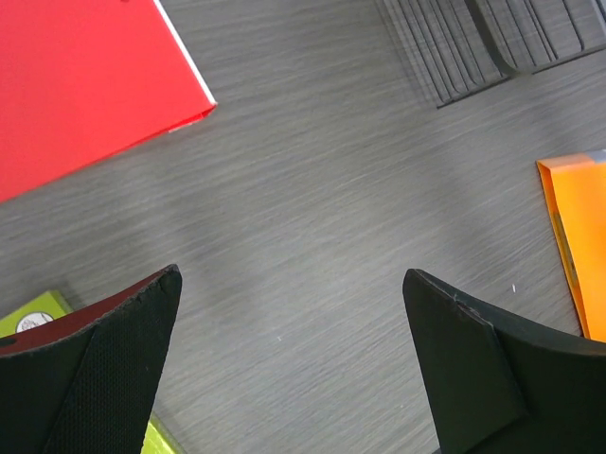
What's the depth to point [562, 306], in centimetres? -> 44.9
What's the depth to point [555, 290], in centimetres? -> 44.9
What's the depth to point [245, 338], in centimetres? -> 31.9
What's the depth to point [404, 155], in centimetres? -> 40.2
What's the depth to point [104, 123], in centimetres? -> 29.8
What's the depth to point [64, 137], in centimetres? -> 28.9
